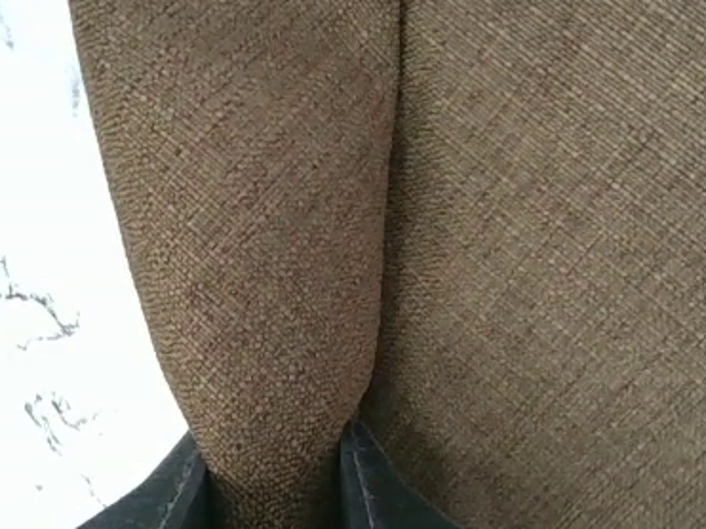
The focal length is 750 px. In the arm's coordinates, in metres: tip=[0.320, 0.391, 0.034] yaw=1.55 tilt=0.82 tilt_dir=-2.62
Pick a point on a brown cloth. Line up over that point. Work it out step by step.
Brown cloth: pixel (543, 160)
Going straight down, the gripper lands at: (295, 432)
Error right in the picture ≈ 0.048 m
Error up in the picture ≈ 0.052 m
Picture right, in the arm's axes = (cos(yaw), sin(yaw)) = (cos(1.55), sin(1.55)) = (0.021, 1.000)
Picture up, in the arm's axes = (-sin(yaw), cos(yaw)) = (-1.000, 0.021)
Move = error right × picture right + error up × picture up = 0.048 × (0.021, 1.000) + 0.052 × (-1.000, 0.021) = (-0.051, 0.049) m
Target = tip + move = (0.320, 0.391) + (-0.051, 0.049) = (0.269, 0.440) m
Length of the move = √((-0.051)² + 0.049²) = 0.071 m
Already lined up (within 0.02 m)? 0.071 ≥ 0.02, so no
